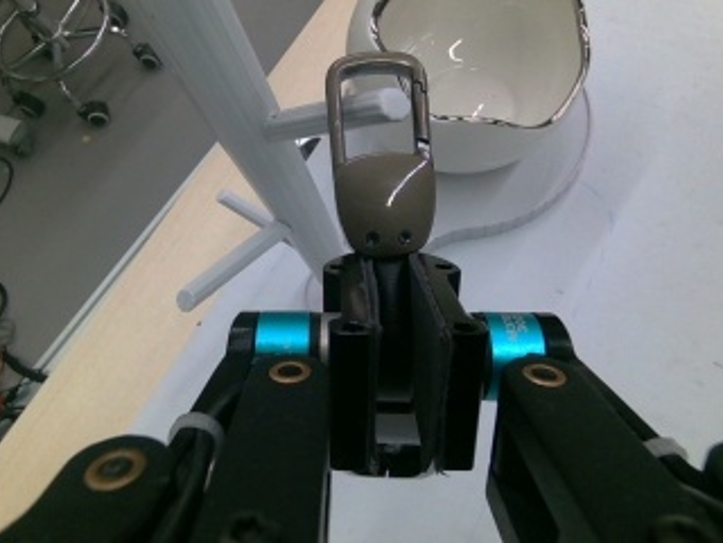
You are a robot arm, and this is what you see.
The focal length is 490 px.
proximity winner the spot at pixel (373, 494) vs the spot at pixel (32, 317): The spot at pixel (373, 494)
proximity winner the spot at pixel (59, 290) vs the spot at pixel (651, 392): The spot at pixel (651, 392)
proximity winner the spot at pixel (73, 263) vs the spot at pixel (186, 32): The spot at pixel (186, 32)
distance the spot at pixel (373, 494) to the spot at pixel (59, 290): 109.9 centimeters
distance between the spot at pixel (186, 32) and the spot at pixel (651, 392): 28.2 centimeters
viewer distance to the spot at pixel (590, 360): 28.1 centimeters
Distance (the spot at pixel (590, 360), the spot at pixel (73, 263)): 117.3 centimeters
